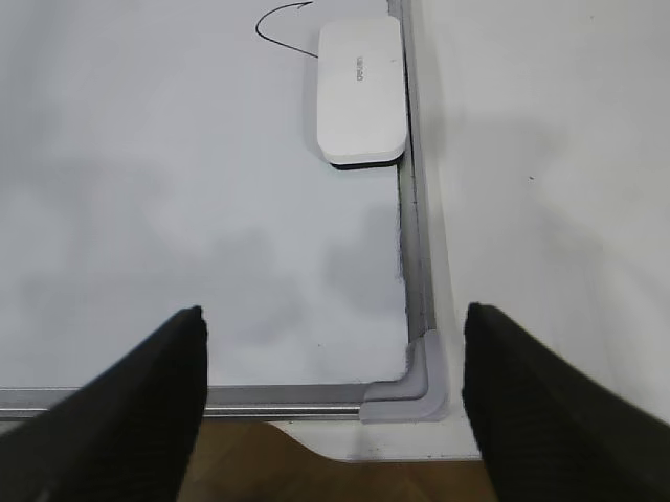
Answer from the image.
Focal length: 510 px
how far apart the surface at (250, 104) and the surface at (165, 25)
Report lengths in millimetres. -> Roughly 129 millimetres
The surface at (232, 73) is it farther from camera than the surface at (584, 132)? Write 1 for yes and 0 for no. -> 1
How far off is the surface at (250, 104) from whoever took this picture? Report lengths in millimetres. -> Roughly 410 millimetres
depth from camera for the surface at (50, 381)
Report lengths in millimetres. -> Roughly 316 millimetres
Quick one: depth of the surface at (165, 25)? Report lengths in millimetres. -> Roughly 462 millimetres
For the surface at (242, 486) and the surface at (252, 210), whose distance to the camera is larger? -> The surface at (252, 210)
